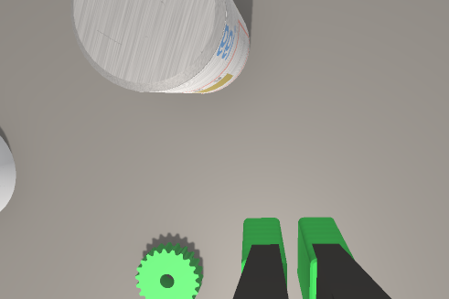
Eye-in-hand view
**Question:** How do I get my jaws over to the spot at [421, 253]? Need all three directions.
A) 119 millimetres to the left, 92 millimetres down, 145 millimetres forward
B) 119 millimetres to the right, 92 millimetres down, 145 millimetres forward
C) 119 millimetres to the right, 92 millimetres up, 145 millimetres forward
D) 119 millimetres to the left, 92 millimetres up, 145 millimetres forward
**Answer:** B

**Question:** In gripper-forward terms, how far away is the can near [157, 15] from the tips?
A) 34 millimetres
B) 68 millimetres
C) 136 millimetres
D) 272 millimetres
**Answer:** B

**Question:** Where is the can near [157, 15] vertically relative to where my hand is pointing, in the wrist camera image?
A) 73 millimetres up
B) 73 millimetres down
**Answer:** A

